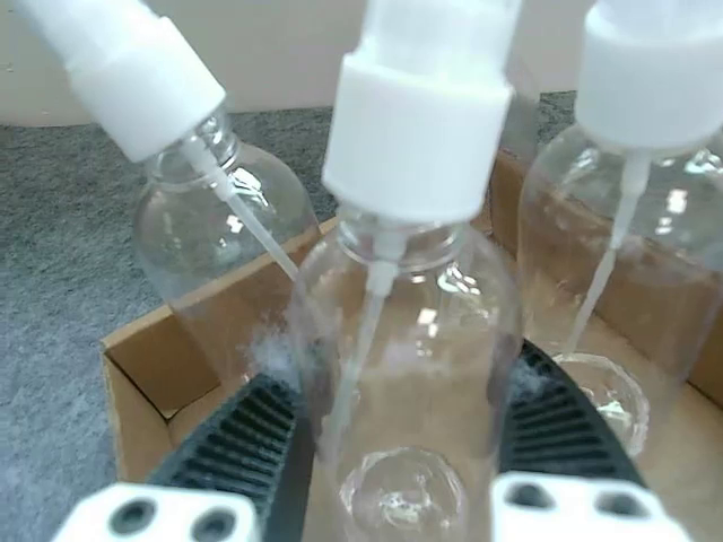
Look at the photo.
Identify whichever of pixel [543, 419] and pixel [563, 93] lies farther from the camera. Answer: pixel [563, 93]
Calculate the distance from the bottle at [406, 305] to pixel [196, 504]. I need it in millimetres. Roughly is fine. Digits only. Answer: 41
Calculate the distance from pixel [563, 93] to pixel [272, 488]. I need it in millimetres. Roughly is fine. Digits only. Answer: 267
How much distance separates the camera from pixel [196, 504]? I need it in millimetres. Roughly is fine. Digits only. Answer: 71
Give the depth of pixel [272, 488] relative to the camera. I need it in millimetres. Roughly is fine. Digits only. Answer: 83
quick q: pixel [105, 26] farther from cam than pixel [51, 525]? Write 1 for yes and 0 for no. Answer: 0
